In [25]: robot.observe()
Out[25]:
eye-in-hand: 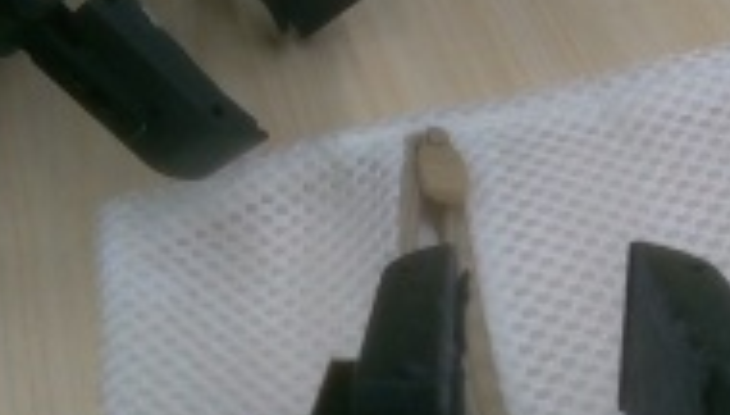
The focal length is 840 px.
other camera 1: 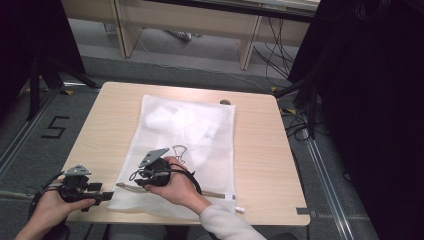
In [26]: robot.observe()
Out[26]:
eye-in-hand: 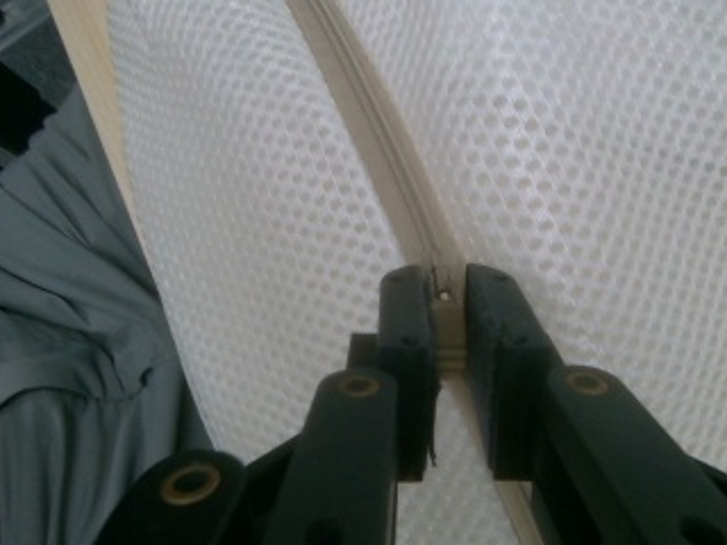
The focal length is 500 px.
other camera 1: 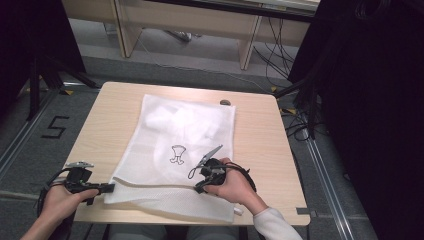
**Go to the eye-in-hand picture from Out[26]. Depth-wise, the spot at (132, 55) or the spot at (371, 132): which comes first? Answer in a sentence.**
When the spot at (132, 55) and the spot at (371, 132) are compared by distance to the camera, the closer is the spot at (371, 132).

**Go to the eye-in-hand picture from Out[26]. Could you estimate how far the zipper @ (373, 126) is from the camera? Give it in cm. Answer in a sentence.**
The zipper @ (373, 126) has a depth from the camera of 13 cm.

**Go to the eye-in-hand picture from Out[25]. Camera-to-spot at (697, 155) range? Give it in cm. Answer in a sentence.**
The scene depth at the spot at (697, 155) is 18 cm.

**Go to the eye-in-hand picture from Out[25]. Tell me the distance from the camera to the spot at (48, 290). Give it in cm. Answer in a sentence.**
The camera sees the spot at (48, 290) at a depth of 20 cm.

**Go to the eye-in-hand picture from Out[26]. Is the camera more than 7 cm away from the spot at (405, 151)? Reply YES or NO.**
YES

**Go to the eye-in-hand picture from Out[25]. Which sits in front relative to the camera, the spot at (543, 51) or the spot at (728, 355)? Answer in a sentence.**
Checking the spot at (543, 51) against the spot at (728, 355), the one with less depth is the spot at (728, 355).

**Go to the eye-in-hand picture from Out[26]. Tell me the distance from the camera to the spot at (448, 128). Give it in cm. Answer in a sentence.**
Along the camera's viewing axis, the spot at (448, 128) is 13 cm out.

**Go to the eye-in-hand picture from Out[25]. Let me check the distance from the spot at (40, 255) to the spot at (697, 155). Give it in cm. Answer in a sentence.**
A string stretched from the spot at (40, 255) to the spot at (697, 155) would measure 15 cm.

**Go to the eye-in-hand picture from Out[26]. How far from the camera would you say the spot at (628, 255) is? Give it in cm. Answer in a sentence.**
The distance between the lens and the spot at (628, 255) is 13 cm.

